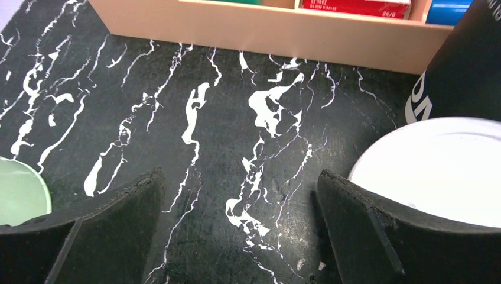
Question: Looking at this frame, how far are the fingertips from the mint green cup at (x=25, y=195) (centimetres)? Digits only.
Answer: 13.5

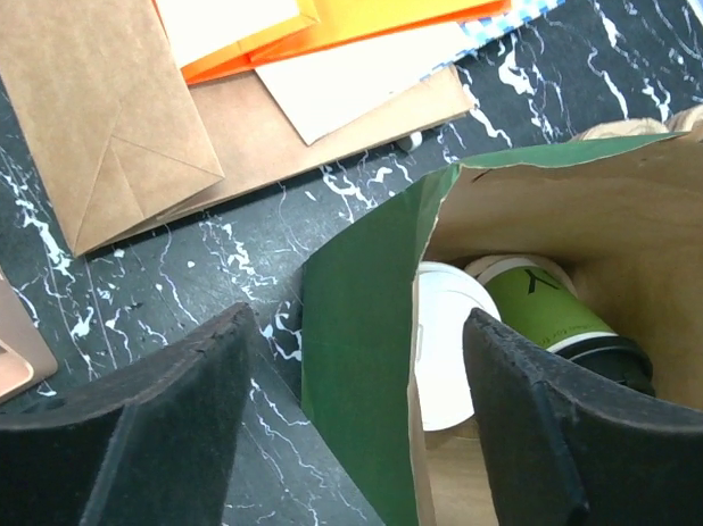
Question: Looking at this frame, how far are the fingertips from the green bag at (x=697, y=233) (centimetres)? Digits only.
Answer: 20.2

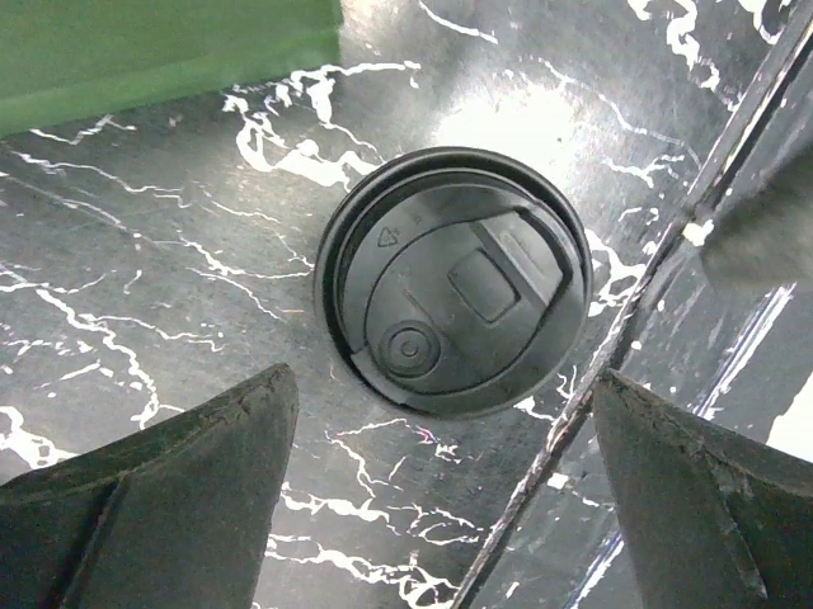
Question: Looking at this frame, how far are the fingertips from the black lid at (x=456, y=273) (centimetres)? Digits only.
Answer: 3.0

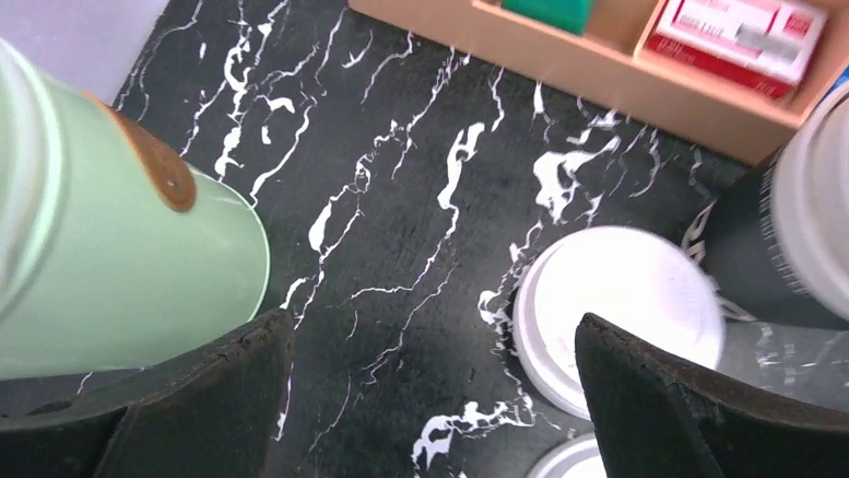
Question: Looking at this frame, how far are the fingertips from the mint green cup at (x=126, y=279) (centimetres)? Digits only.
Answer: 10.5

